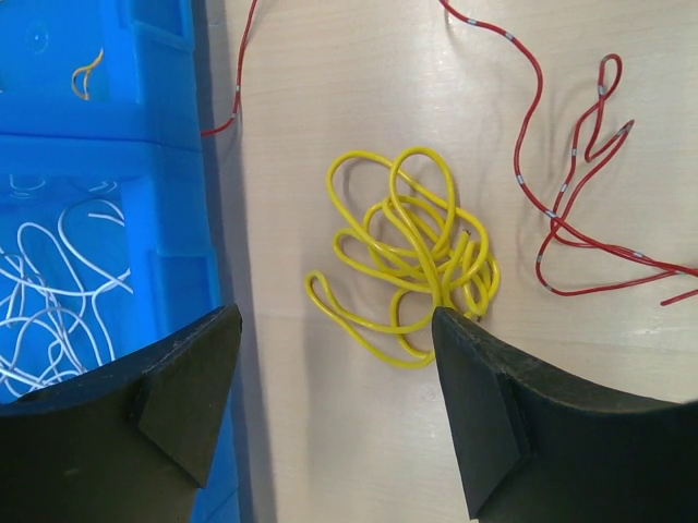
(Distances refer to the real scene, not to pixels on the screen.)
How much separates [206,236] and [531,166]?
133 mm

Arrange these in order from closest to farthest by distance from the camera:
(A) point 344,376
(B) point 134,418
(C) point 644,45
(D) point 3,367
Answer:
(B) point 134,418
(C) point 644,45
(A) point 344,376
(D) point 3,367

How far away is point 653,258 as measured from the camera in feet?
0.498

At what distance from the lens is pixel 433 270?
0.538ft

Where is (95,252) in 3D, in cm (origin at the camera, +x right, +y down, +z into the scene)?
(-13.9, -0.8, 22.9)

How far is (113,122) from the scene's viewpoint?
0.470 feet

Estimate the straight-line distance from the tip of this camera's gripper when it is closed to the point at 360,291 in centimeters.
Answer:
4.1

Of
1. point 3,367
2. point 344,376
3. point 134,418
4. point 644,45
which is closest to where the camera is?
point 134,418

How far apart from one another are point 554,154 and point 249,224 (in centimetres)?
13.4

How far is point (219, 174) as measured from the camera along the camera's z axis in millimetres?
204

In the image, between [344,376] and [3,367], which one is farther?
[3,367]

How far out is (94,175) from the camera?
142mm

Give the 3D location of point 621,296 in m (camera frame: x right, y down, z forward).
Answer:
(0.100, 0.011, 0.157)

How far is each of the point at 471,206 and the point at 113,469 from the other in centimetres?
14.4

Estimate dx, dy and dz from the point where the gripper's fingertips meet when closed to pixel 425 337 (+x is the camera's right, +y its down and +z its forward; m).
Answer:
(0.037, 0.014, 0.033)

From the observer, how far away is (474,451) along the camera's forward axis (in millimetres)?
104

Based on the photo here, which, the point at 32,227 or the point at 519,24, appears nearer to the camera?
the point at 519,24

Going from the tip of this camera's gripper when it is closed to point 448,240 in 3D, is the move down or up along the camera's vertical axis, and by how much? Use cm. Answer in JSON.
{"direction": "up", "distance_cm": 2.7}

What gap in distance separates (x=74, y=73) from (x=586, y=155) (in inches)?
9.60

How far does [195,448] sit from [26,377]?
0.677 feet

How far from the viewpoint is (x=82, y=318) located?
0.235 metres

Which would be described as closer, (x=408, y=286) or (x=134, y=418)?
(x=134, y=418)

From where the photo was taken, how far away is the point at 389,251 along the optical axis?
0.172m

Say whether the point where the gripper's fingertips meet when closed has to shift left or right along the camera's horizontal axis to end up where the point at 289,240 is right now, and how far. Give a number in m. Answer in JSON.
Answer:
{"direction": "left", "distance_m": 0.023}

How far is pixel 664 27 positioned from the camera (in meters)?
0.142

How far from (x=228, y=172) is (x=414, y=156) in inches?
3.50

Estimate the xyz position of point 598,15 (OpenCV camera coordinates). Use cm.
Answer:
(8.6, -8.8, 14.8)
